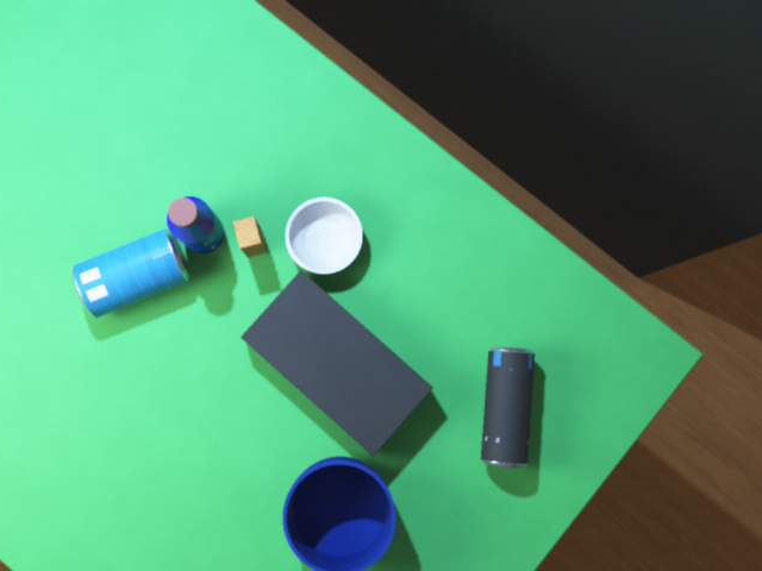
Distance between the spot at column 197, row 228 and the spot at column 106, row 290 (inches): 5 inches
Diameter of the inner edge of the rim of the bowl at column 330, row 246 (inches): 3 inches
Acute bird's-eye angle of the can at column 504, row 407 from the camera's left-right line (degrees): 85 degrees
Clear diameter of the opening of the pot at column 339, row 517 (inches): 4 inches
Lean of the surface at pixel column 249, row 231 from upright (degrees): 89 degrees
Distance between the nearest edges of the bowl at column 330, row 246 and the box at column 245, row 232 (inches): 1 inch
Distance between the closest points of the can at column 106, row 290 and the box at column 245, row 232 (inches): 3 inches
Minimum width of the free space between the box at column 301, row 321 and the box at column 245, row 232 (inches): 2 inches
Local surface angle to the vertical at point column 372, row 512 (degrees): 90 degrees
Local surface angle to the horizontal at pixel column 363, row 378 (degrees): 0 degrees
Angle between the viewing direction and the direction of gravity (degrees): 6 degrees
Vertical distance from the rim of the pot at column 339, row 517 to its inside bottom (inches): 3 inches
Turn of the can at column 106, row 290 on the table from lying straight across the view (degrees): 22 degrees
